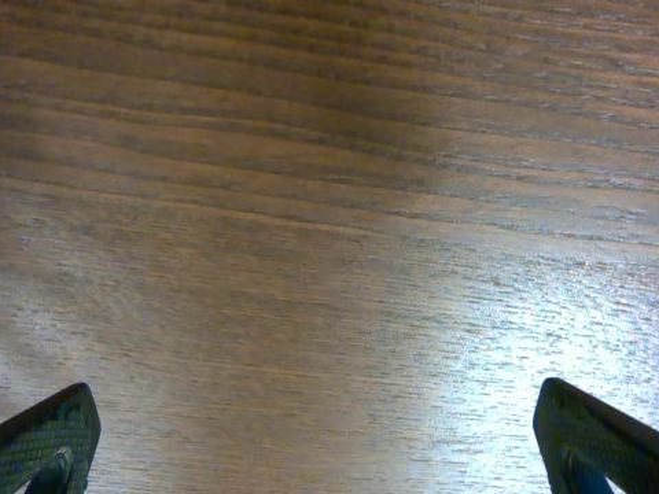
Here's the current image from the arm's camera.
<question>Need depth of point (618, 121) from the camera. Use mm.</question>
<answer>112 millimeters.</answer>
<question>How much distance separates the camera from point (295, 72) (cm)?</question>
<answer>10.7 centimeters.</answer>
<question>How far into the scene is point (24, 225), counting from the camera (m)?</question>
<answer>0.124 meters.</answer>
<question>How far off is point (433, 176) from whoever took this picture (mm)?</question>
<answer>118 millimeters.</answer>
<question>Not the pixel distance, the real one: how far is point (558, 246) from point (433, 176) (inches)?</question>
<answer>1.7 inches.</answer>
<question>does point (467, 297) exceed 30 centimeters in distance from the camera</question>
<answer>No.</answer>
